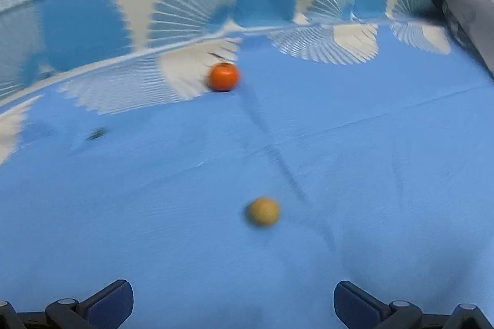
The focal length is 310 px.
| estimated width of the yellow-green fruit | 0.03 metres |
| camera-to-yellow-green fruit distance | 0.26 metres |
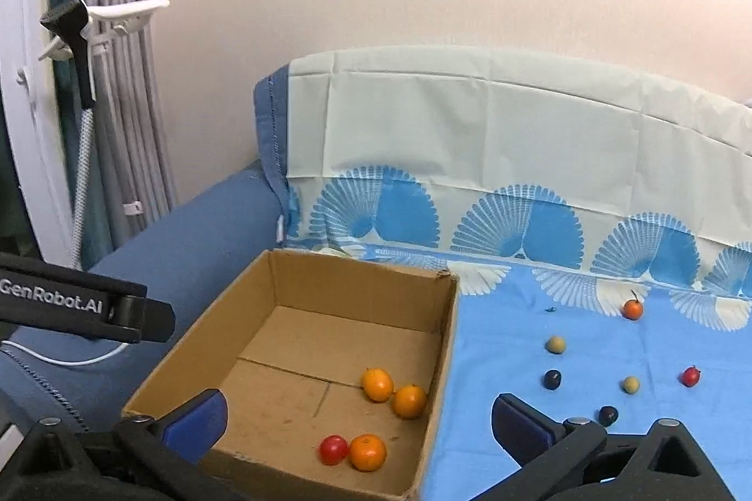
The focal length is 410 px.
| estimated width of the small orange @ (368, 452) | 0.04 metres |
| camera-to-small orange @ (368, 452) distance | 0.39 metres |
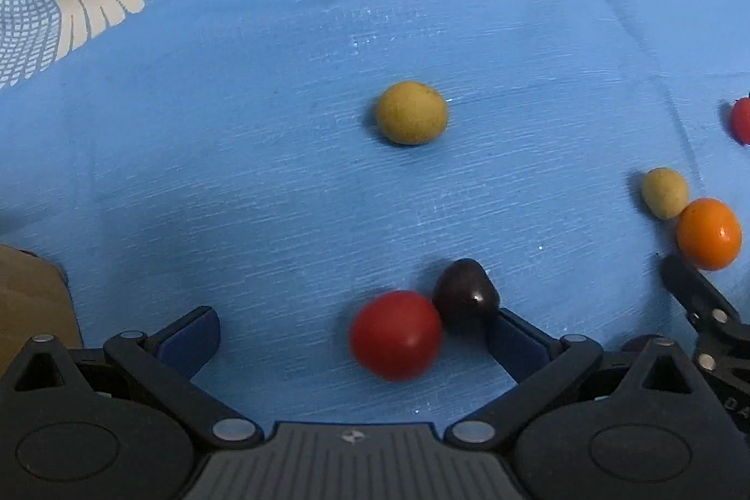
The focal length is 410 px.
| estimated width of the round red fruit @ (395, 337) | 0.03 metres |
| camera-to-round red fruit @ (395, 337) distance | 0.12 metres |
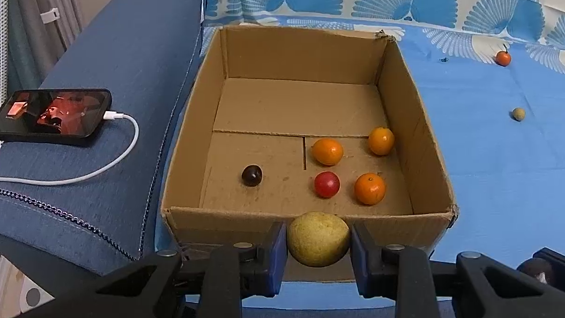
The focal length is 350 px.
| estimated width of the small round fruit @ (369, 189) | 0.04 metres |
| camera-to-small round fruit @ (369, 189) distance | 0.41 metres |
